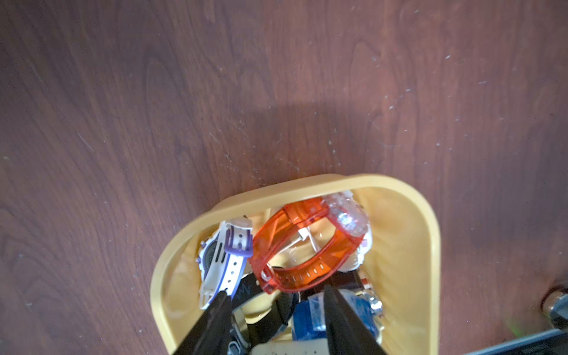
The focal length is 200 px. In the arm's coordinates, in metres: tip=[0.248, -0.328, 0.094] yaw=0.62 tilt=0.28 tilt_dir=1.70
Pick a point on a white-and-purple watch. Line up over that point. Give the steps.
White-and-purple watch: pixel (226, 261)
Where the gripper would land: (273, 248)
Offset right in the picture ≈ -0.030 m
Offset up in the picture ≈ -0.002 m
Picture right, in the arm's axes = (cos(yaw), sin(yaw)) = (cos(0.62), sin(0.62)) = (0.814, 0.581)
Picture up, in the arm's axes = (-sin(yaw), cos(yaw)) = (-0.581, 0.814)
Move = offset right × picture right + offset up × picture up = -0.030 × (0.814, 0.581) + (-0.002) × (-0.581, 0.814) = (-0.023, -0.019) m
Goal = tip + move = (0.248, -0.328) + (-0.023, -0.019) = (0.225, -0.347) m
Distance to move = √((-0.023)² + (-0.019)²) = 0.030 m
Already lined up (within 0.02 m)? 0.030 ≥ 0.02, so no
